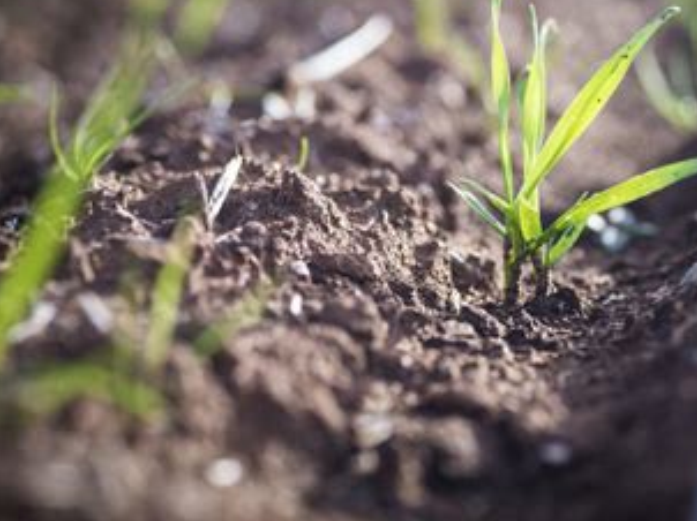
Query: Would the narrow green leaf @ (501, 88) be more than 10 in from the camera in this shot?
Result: Yes.
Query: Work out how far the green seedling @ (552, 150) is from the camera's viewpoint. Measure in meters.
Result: 0.454 m.
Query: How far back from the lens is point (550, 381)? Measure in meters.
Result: 0.435 m.
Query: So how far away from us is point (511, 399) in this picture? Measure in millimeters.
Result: 425 mm.
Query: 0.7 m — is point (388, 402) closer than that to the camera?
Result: Yes.
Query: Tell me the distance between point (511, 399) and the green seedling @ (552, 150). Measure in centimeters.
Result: 7.5 cm.
